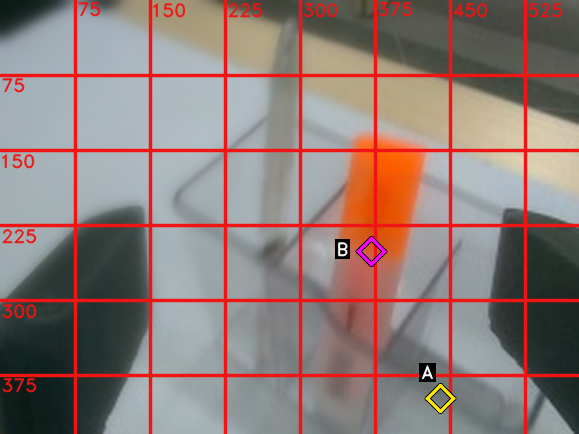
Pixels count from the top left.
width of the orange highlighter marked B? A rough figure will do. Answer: Probably around 0.02 m.
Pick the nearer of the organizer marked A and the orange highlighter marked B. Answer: Pretty sure it's the organizer.
